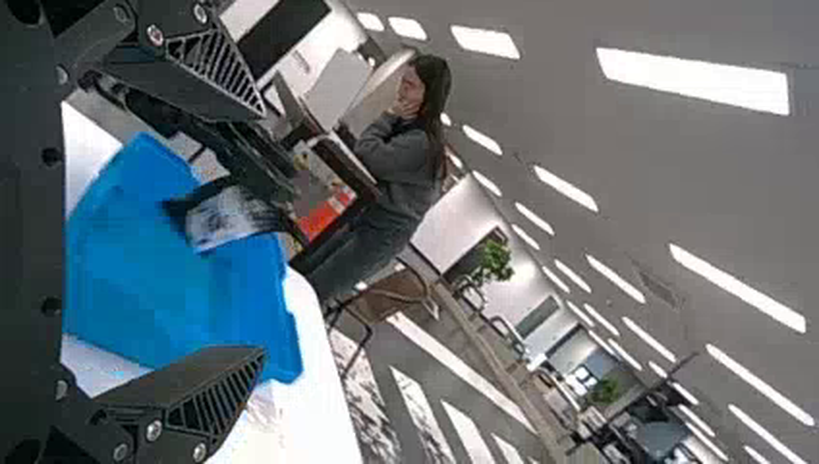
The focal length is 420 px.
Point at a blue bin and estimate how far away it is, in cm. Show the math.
Position in the image: (145, 314)
Edge pixels: (76, 206), (294, 380)
Size in pixels = √((294 - 76)² + (380 - 206)²) = 279 px
Real size ≈ 22.9 cm
Distance = focal length · real size / size in pixels = 420 · 22.9 / 279 = 34.5 cm
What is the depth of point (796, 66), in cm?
187.4
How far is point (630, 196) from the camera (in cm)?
435.6
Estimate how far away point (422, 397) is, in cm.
327.4
